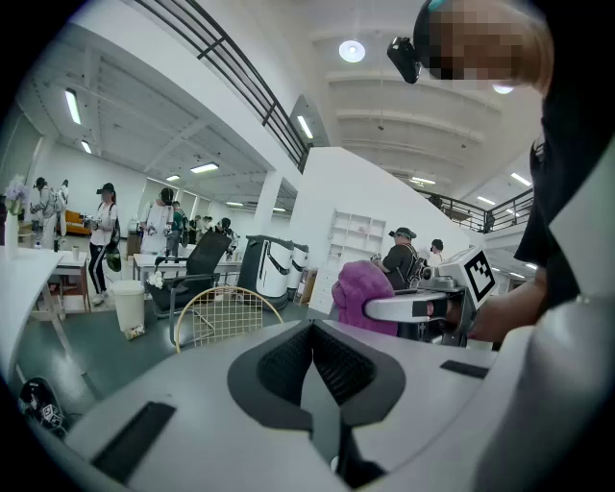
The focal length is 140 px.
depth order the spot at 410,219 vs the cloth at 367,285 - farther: The spot at 410,219
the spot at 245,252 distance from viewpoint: 205 cm
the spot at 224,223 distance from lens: 253 cm
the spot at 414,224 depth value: 246 cm
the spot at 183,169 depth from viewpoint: 344 cm
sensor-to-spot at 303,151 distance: 349 cm
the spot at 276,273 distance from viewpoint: 201 cm
